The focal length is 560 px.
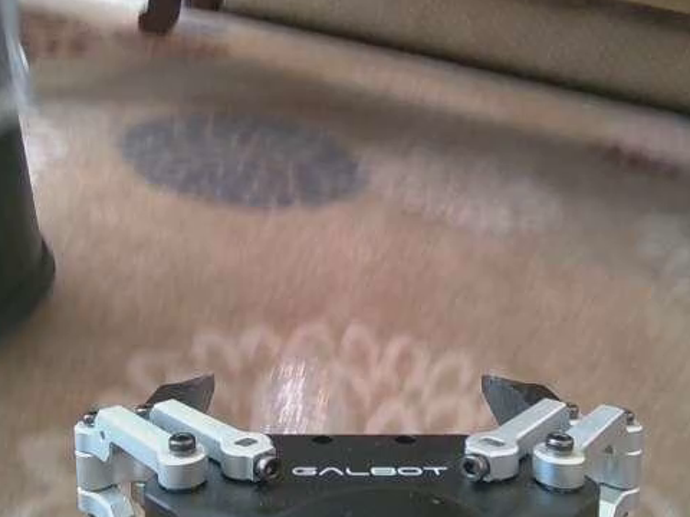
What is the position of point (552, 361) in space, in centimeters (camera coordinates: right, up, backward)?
(19.5, -9.7, -53.5)

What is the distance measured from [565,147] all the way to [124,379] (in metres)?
1.062

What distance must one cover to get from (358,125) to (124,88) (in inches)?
17.03

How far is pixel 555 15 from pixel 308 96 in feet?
2.969

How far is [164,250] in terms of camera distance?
56.9 cm

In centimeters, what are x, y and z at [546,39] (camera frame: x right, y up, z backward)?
(59.3, 64.6, -166.8)

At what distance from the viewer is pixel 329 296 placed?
557 mm

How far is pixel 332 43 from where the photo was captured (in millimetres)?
1754

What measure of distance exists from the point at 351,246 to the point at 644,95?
4.789ft

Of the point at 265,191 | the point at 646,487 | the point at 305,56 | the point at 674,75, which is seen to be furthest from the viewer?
the point at 674,75

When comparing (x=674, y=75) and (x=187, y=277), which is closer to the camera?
(x=187, y=277)

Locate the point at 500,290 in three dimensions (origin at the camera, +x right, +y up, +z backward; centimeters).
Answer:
(17.2, -3.6, -63.0)

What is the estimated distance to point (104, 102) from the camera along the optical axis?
35.83 inches

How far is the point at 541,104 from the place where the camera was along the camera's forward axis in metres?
1.550

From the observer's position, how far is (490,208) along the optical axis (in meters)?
0.830

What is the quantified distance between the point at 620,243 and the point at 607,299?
0.601 feet

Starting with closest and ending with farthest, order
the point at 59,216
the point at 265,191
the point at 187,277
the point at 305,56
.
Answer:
1. the point at 187,277
2. the point at 59,216
3. the point at 265,191
4. the point at 305,56

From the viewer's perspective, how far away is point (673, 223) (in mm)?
920

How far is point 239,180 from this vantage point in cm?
75.3

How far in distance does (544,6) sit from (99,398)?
166.6cm

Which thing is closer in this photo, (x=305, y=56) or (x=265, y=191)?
(x=265, y=191)

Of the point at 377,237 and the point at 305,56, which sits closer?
the point at 377,237

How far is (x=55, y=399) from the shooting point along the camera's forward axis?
38.0 centimetres
